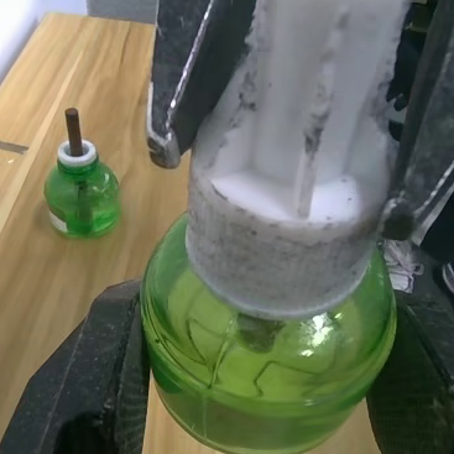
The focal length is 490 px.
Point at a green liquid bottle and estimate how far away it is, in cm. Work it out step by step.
Location: (267, 369)
Edges: (143, 322), (381, 367)
Size in the image = √((381 - 143)² + (367 - 322)²) = 242 px
True size ≈ 3.8 cm
Distance = focal length × true size / size in the image = 490 × 3.8 / 242 = 7.7 cm
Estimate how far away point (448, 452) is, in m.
0.064
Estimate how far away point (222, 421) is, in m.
0.078
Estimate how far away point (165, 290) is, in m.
0.075
